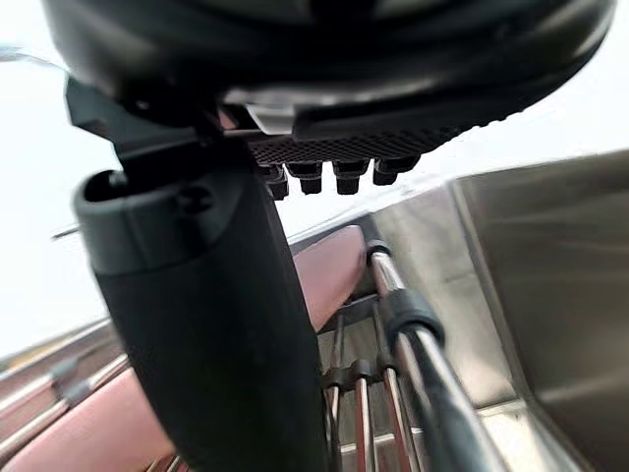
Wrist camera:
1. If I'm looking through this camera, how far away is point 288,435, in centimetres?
7.2 centimetres
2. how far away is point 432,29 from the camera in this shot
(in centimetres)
4.6 centimetres
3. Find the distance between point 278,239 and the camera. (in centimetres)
6.9 centimetres
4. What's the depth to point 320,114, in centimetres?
6.1 centimetres
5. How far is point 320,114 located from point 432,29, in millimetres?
24 millimetres
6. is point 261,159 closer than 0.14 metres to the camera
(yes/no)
yes
